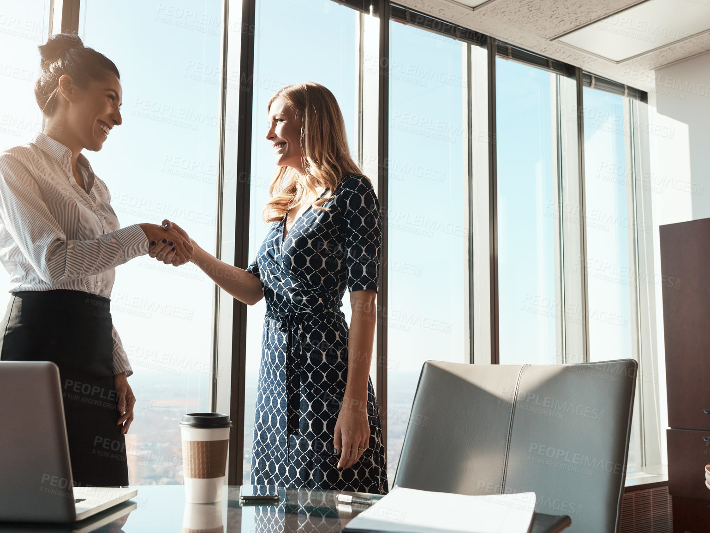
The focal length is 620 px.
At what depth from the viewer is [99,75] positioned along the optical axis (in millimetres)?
1724

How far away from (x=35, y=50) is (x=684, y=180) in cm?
371

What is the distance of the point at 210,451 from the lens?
913 mm

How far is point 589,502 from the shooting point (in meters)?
1.05

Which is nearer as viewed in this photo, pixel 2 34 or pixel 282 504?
pixel 282 504

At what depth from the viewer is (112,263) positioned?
1.55 m

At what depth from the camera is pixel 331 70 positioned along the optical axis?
307cm

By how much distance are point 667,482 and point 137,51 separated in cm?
351

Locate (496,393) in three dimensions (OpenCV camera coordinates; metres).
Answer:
(0.29, 0.26, 1.26)

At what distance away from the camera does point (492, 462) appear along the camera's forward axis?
1.20 m

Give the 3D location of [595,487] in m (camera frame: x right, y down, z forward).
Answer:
(0.41, 0.38, 1.05)

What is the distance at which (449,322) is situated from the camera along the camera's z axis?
134 inches

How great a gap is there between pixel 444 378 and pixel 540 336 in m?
2.64

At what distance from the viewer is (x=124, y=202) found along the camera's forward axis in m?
2.41

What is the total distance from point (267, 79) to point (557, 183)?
82.6 inches

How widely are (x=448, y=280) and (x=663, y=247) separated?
4.27 ft

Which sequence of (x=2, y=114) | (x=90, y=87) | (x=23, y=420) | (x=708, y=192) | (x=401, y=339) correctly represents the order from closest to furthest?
(x=23, y=420)
(x=90, y=87)
(x=2, y=114)
(x=401, y=339)
(x=708, y=192)

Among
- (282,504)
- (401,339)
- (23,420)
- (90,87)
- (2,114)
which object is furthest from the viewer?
(401,339)

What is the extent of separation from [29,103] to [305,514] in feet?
6.47

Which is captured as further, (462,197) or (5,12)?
(462,197)

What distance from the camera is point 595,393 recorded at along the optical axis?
1.11 meters

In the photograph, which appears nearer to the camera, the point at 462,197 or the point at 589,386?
the point at 589,386

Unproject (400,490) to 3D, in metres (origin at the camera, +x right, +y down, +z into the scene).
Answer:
(0.06, 0.31, 0.87)
